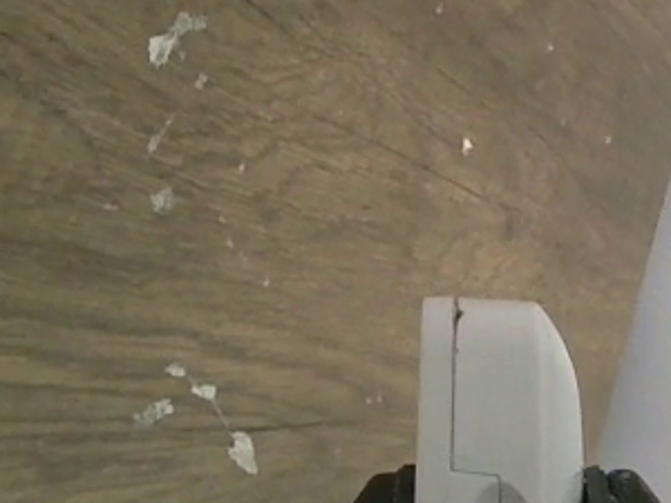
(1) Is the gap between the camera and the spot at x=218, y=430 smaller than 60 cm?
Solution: yes
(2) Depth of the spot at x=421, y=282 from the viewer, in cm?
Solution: Its depth is about 39.2 cm.
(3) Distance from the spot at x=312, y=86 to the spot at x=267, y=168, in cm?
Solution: approx 3.3 cm
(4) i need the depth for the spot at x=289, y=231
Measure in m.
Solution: 0.313 m.
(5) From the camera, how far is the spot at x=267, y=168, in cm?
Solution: Estimated at 29.7 cm.
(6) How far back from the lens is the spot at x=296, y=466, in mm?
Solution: It's roughly 351 mm from the lens.
